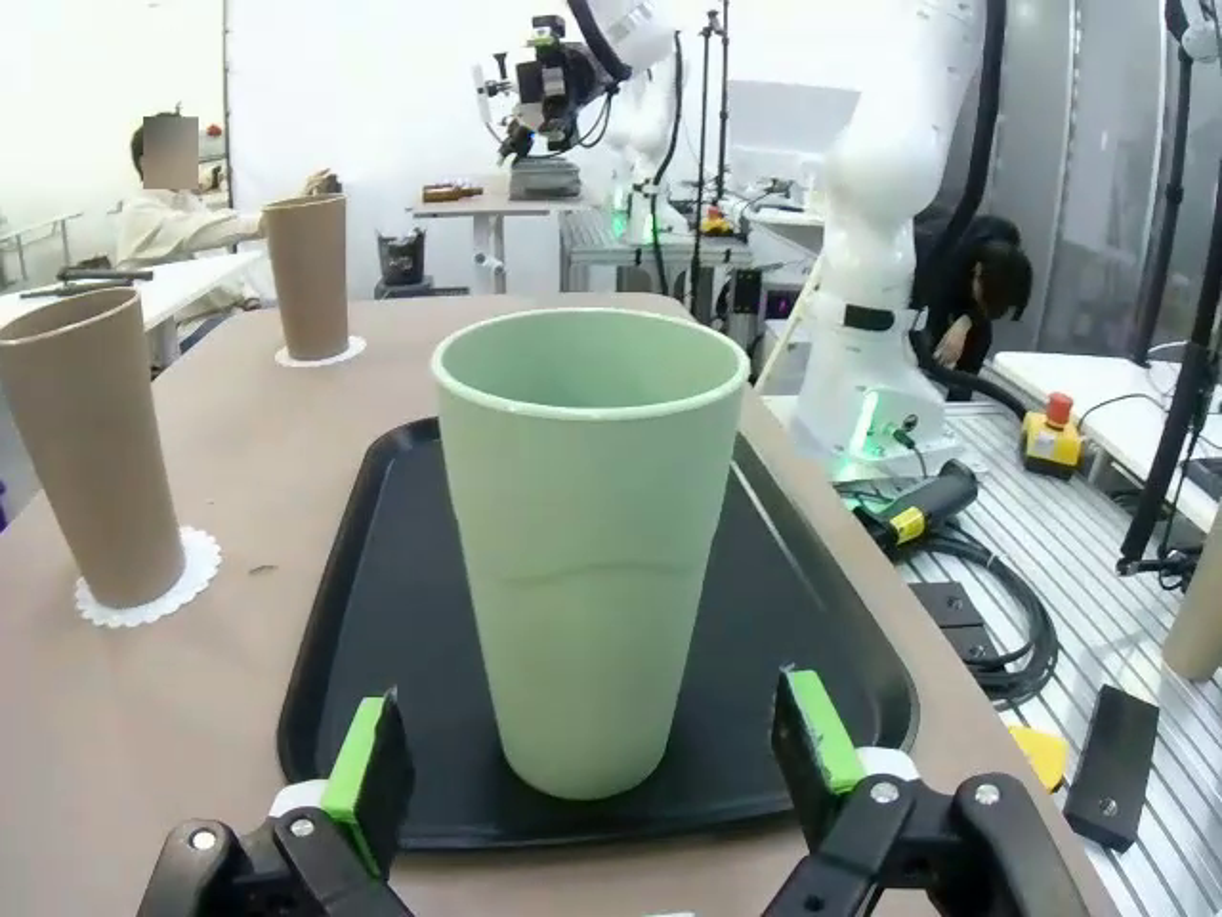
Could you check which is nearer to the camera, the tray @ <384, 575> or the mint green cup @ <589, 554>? Looks like the mint green cup.
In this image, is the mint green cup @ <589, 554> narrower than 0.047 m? No
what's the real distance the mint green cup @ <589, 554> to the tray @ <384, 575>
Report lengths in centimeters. I get 21.5 cm.
